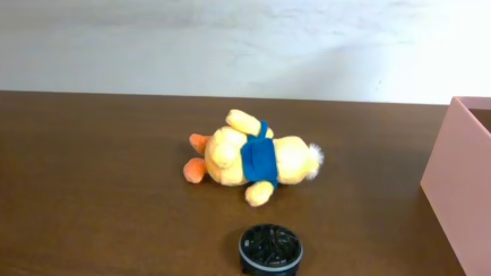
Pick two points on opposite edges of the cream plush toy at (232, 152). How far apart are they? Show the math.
True size ≈ 14.5 cm
Edges: (190, 136), (302, 180)
Size in pixels = √((302 − 190)² + (180 − 136)²) = 120 px
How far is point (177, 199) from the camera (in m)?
0.396
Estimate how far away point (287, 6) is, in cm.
52.6
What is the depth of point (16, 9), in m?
0.602
